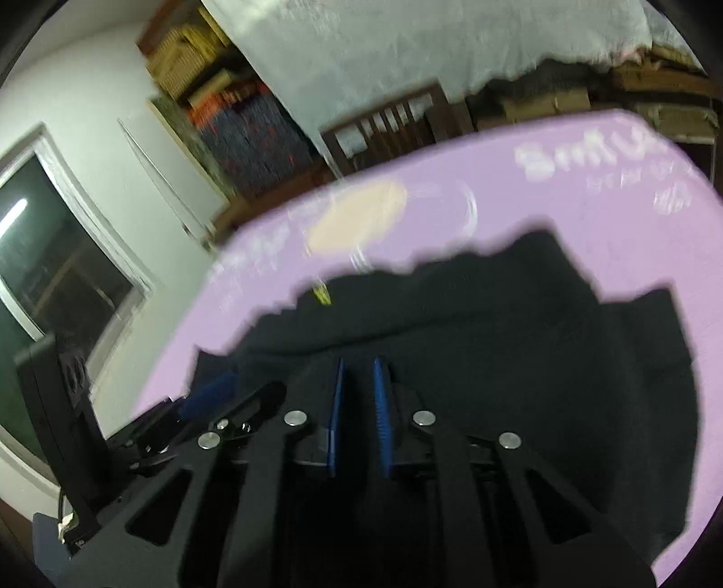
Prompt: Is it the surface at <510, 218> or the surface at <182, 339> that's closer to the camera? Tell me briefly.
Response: The surface at <510, 218>.

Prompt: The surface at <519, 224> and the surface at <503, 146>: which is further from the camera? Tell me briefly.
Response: the surface at <503, 146>

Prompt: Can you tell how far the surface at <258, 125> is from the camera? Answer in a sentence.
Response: It's roughly 1.055 meters from the lens.

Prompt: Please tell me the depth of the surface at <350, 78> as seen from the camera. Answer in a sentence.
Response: Its depth is about 0.692 meters.

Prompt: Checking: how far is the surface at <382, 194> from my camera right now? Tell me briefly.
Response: About 0.387 meters from the camera.

